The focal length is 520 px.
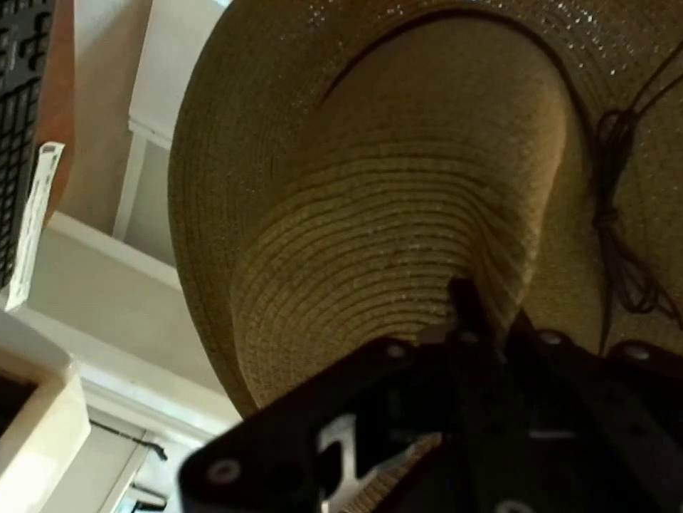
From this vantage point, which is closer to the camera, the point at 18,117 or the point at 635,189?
the point at 635,189

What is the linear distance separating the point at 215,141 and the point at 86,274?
281.2 cm

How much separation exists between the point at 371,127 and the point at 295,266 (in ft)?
0.166

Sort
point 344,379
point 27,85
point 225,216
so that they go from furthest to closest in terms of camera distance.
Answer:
point 27,85 > point 225,216 > point 344,379

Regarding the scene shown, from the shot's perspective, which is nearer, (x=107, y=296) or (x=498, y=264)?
(x=498, y=264)

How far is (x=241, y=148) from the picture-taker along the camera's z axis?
21.2cm

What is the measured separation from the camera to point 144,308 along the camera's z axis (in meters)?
2.798

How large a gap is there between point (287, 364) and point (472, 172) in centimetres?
9.3

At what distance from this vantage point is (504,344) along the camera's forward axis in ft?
0.426

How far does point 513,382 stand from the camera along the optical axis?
0.324 ft

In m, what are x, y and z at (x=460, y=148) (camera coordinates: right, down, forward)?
(0.035, -0.032, 0.151)

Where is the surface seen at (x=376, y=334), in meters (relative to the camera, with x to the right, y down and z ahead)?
(0.012, 0.026, 0.174)

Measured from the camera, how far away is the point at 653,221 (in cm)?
18.3

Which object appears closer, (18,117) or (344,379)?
(344,379)

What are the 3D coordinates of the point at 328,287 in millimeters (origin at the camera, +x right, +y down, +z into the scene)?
(-4, 10, 172)

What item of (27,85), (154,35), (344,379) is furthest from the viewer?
(154,35)

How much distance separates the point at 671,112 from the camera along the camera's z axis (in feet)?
0.568

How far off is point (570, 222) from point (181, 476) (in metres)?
0.161

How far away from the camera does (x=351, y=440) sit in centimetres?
10.6

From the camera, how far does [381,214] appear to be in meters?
0.161

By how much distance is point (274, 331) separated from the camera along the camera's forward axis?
183 mm

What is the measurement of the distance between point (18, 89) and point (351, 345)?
1.519 ft

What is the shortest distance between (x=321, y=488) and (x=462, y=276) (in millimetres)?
85
